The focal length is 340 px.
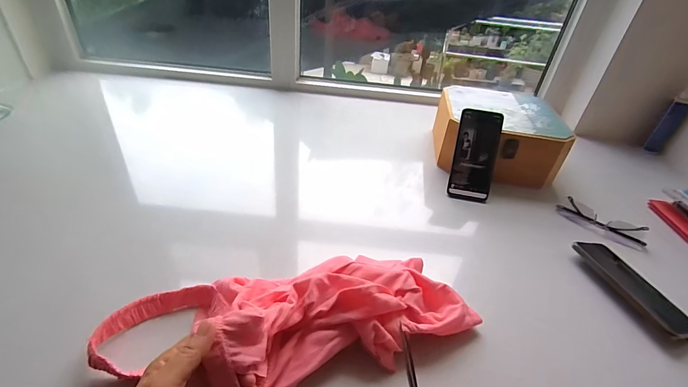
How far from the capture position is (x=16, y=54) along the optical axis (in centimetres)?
92.9

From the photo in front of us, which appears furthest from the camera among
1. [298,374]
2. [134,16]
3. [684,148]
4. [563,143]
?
[134,16]

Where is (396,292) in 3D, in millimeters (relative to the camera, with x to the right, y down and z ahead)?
(61, 115, 400)

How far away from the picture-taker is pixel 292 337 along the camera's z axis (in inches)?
14.41

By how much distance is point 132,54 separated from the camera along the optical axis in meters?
1.299

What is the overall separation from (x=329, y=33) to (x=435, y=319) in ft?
4.248

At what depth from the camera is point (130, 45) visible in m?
1.286

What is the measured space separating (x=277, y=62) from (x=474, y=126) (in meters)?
0.627

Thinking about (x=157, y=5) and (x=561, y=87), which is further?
(x=157, y=5)

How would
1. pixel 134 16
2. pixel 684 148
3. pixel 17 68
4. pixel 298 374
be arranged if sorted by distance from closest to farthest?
1. pixel 298 374
2. pixel 684 148
3. pixel 17 68
4. pixel 134 16

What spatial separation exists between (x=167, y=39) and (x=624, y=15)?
144.6cm

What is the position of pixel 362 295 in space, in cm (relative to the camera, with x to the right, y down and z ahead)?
(2.0, 10.9, 37.0)

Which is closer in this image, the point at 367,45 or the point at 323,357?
the point at 323,357

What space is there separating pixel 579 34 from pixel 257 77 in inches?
35.09

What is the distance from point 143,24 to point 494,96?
129.1cm

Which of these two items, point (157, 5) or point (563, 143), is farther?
point (157, 5)

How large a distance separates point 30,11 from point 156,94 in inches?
14.95

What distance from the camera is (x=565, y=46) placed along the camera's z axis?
37.16 inches

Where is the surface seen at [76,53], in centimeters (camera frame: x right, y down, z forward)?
(-81.4, -42.6, 105.0)

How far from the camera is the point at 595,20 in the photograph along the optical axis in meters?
0.871

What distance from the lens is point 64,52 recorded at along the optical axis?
3.511 feet

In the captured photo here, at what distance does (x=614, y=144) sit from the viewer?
1.012 meters

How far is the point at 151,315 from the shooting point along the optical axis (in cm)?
40.0
